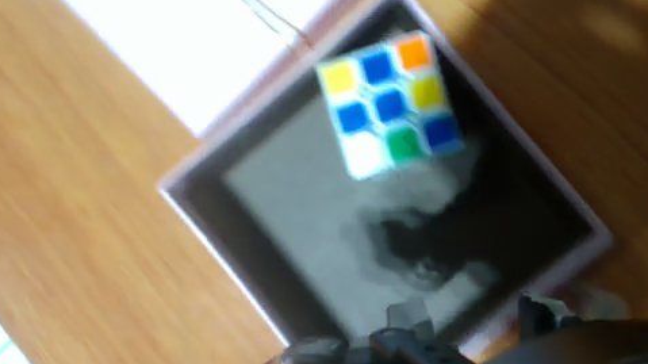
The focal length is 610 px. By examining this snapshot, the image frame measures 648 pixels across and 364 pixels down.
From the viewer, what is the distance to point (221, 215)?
323mm

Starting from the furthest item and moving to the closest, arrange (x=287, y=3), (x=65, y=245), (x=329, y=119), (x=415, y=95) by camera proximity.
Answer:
1. (x=65, y=245)
2. (x=329, y=119)
3. (x=287, y=3)
4. (x=415, y=95)

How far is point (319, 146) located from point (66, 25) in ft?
0.543

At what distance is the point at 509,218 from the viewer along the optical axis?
331 mm

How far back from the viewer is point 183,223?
0.359 m

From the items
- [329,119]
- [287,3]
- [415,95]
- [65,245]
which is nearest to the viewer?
[415,95]

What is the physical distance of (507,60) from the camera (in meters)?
0.334

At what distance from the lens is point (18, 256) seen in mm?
372

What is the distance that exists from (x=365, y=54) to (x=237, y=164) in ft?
0.344

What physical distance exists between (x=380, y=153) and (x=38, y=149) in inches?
8.29

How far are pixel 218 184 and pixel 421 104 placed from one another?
4.97 inches

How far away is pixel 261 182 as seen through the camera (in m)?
0.350

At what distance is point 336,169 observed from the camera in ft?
1.129

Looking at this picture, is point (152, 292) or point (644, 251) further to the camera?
point (152, 292)

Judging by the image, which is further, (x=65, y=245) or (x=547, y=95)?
(x=65, y=245)

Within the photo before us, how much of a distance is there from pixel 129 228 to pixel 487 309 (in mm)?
209

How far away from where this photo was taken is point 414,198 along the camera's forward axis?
0.338 metres

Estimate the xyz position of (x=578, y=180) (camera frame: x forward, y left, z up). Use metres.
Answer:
(0.328, -0.139, 0.001)

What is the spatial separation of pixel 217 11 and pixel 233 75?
0.034 metres

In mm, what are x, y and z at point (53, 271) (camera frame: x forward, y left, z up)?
(369, 156, -52)

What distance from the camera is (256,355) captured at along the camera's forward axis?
0.352 m

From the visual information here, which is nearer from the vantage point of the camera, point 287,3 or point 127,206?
point 287,3

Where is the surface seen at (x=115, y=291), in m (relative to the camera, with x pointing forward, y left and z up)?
(0.364, 0.120, -0.063)
